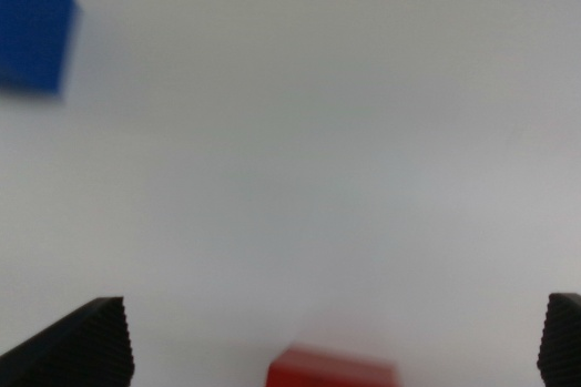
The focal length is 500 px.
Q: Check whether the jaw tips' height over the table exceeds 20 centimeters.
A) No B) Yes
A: A)
